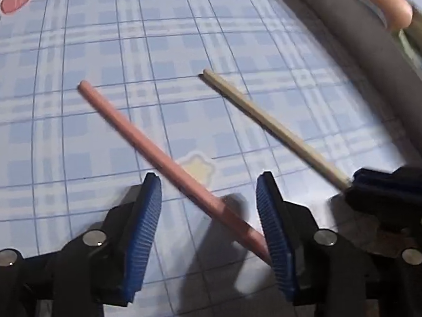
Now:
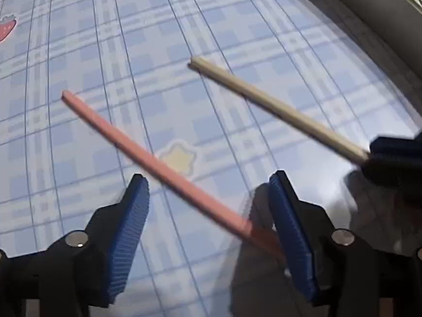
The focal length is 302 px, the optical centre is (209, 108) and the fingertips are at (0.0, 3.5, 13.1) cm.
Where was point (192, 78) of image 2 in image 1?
[214, 95]
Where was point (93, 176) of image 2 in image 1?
[109, 174]
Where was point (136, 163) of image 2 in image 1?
[155, 167]
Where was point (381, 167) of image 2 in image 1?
[363, 195]
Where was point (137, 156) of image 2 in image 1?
[157, 161]
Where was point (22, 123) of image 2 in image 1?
[30, 106]
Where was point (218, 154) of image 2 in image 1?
[234, 170]
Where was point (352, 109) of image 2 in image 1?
[349, 147]
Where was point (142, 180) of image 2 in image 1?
[155, 179]
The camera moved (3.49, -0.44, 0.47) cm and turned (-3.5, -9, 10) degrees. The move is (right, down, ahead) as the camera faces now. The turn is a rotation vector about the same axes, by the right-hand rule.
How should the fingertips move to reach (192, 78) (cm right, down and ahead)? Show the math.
In image 1: (214, 95)
Lens distortion: small
With the camera's turn undone = (214, 95) rotated by (3.5, 9, -10) degrees = (258, 71)
Parallax in x = 258 - 192 = 66 px
Pixels from centre = 258 - 209 = 49 px
Depth = (focal length × move right - pixels from centre × move ahead) / parallax = (302 × 3.49 - 49 × 0.47) / 66 = (1053.98 - 23.03) / 66 = 1030.95 / 66 = 15.6 cm
Right of the camera = (x - centre x) × depth / focal length = (192 - 209) × 15.6 / 302 = -0.9 cm
Down from the camera = (y - centre y) × depth / focal length = (78 - 108) × 15.6 / 302 = -1.5 cm
Offset = (right, down, depth) - fingertips = (-0.9, -1.5, 15.6) - (0.0, 3.5, 13.1) = (-0.9, -5.0, 2.5) cm
Between the fingers? no
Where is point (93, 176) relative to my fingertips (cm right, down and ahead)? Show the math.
In image 1: (109, 174)
Lens distortion: large, but it has little effect on this depth
With the camera's turn undone = (109, 174) rotated by (3.5, 9, -10) degrees = (171, 165)
Parallax in x = 171 - 93 = 78 px
Pixels from centre = 171 - 209 = -38 px
Depth = (focal length × move right - pixels from centre × move ahead) / parallax = (302 × 3.49 - (-38) × 0.47) / 78 = (1053.98 - (-17.86)) / 78 = 1071.84 / 78 = 13.7 cm
Right of the camera ≈ -5.7 cm
Down from the camera ≈ 3.3 cm
Offset = (right, down, depth) - fingertips = (-5.7, 3.3, 13.7) - (0.0, 3.5, 13.1) = (-5.7, -0.2, 0.6) cm
Between the fingers? no
